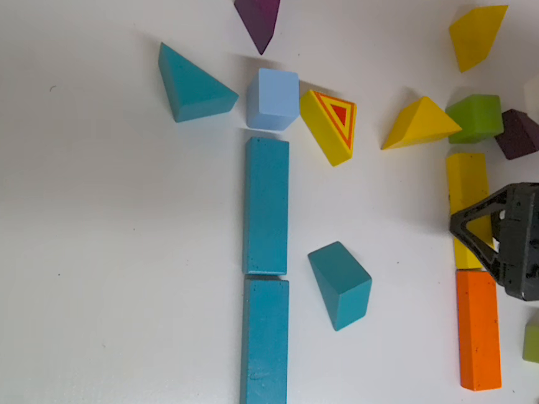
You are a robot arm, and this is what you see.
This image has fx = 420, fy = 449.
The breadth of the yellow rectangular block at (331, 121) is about 36mm.
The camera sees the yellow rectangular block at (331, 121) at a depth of 296mm.
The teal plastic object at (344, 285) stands 28mm high.
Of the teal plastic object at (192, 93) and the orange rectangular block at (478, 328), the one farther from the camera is the orange rectangular block.
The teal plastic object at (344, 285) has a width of 36mm.
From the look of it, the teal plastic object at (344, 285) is 291mm from the camera.
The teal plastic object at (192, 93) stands 29mm high.
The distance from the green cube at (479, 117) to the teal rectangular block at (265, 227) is 199mm.
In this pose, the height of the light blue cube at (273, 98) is 30mm.
